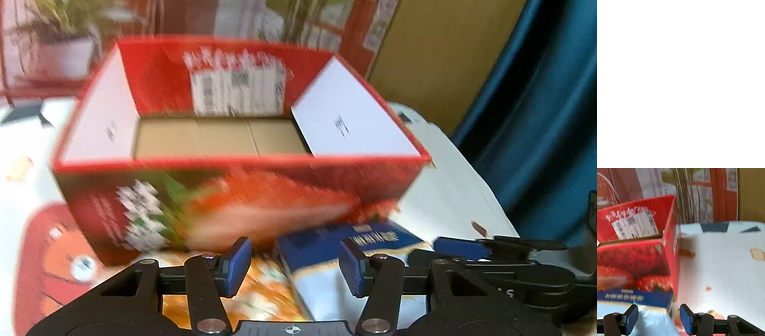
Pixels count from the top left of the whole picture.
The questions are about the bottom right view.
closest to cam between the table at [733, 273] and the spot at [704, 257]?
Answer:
table at [733, 273]
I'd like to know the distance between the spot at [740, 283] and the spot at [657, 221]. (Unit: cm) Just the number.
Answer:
27.1
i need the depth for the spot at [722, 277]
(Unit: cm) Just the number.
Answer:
29.1
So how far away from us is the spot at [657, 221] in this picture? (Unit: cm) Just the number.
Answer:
40.0
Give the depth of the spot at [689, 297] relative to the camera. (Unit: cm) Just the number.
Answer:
25.9
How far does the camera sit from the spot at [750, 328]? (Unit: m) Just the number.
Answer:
0.070
